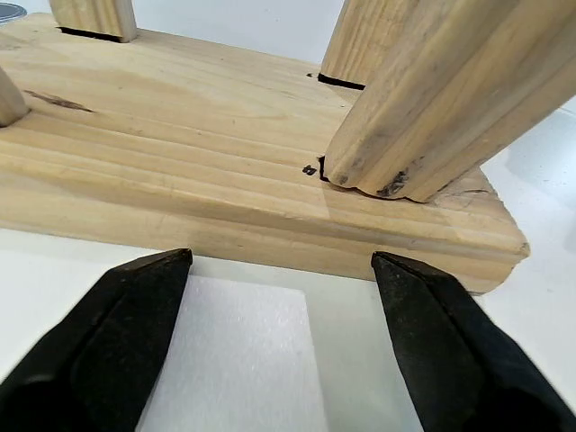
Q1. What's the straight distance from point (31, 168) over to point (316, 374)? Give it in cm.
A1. 10.6 centimeters

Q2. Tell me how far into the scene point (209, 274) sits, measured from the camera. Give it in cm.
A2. 10.2 centimeters

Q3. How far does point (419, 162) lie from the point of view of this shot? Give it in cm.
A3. 9.1 centimeters

